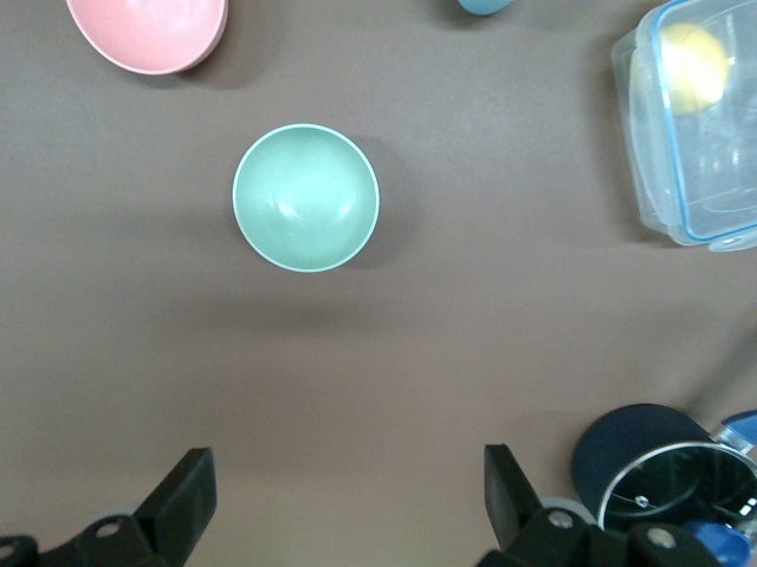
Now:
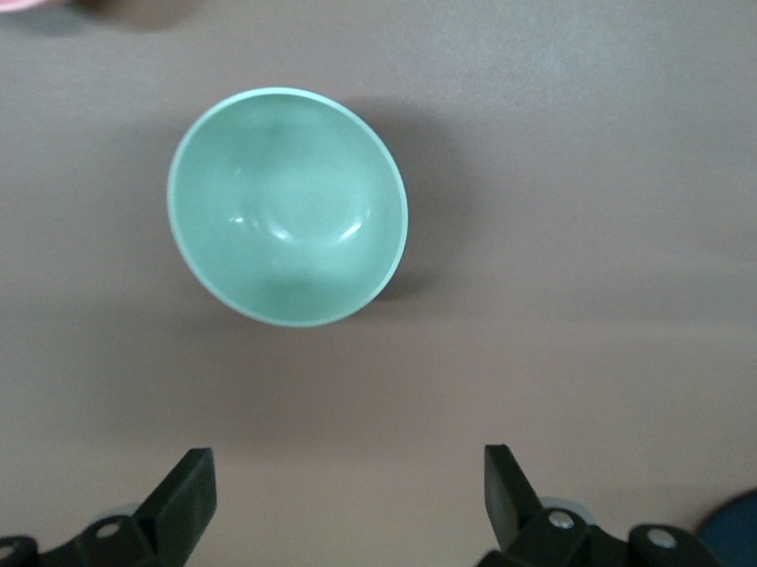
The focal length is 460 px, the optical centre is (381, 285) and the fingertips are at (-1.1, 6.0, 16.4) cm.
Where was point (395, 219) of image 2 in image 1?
[370, 205]
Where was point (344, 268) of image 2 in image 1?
[335, 239]
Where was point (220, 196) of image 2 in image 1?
[262, 188]
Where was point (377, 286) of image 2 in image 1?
[356, 248]
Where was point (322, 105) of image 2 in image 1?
[331, 135]
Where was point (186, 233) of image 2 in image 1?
[239, 208]
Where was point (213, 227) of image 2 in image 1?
[255, 207]
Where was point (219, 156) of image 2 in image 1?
[265, 163]
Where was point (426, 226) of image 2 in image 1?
[388, 216]
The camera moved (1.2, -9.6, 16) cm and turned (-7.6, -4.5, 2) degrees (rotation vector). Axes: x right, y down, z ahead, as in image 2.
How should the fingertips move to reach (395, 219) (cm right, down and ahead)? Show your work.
Match in image 1: (370, 205)
Lens distortion: small
With the camera's turn undone = (370, 205) rotated by (7.6, 4.5, -2) degrees = (402, 140)
Disparity in y = 140 - 219 = -79 px
Pixels from centre = 140 - 285 = -145 px
Depth = (focal length * move down - pixels from centre * move ahead) / disparity = (460 * (-9.6) - (-145) * 16) / (-79) = (-4416 - (-2320)) / (-79) = -2096 / (-79) = 26.5 cm
Right of the camera = (x - centre x) * depth / focal length = (395 - 381) * 26.5 / 460 = 0.8 cm
Down from the camera = (y - centre y) * depth / focal length = (219 - 285) * 26.5 / 460 = -3.8 cm
Offset = (right, down, depth) - fingertips = (0.8, -3.8, 26.5) - (-1.1, 6.0, 16.4) = (1.9, -9.8, 10.1) cm
Is that point where the fingertips would close? no
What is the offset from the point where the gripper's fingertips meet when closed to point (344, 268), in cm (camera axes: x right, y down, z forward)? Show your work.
Match in image 1: (335, 239)
Lens distortion: small
With the camera's turn undone = (335, 239) rotated by (7.6, 4.5, -2) degrees = (368, 178)
Disparity in y = 178 - 268 = -90 px
Pixels from centre = 178 - 285 = -107 px
Depth = (focal length * move down - pixels from centre * move ahead) / disparity = (460 * (-9.6) - (-107) * 16) / (-90) = (-4416 - (-1712)) / (-90) = -2704 / (-90) = 30.0 cm
Right of the camera = (x - centre x) * depth / focal length = (344 - 381) * 30.0 / 460 = -2.4 cm
Down from the camera = (y - centre y) * depth / focal length = (268 - 285) * 30.0 / 460 = -1.1 cm
Offset = (right, down, depth) - fingertips = (-2.4, -1.1, 30.0) - (-1.1, 6.0, 16.4) = (-1.3, -7.1, 13.6) cm
Is that point where the fingertips would close? no
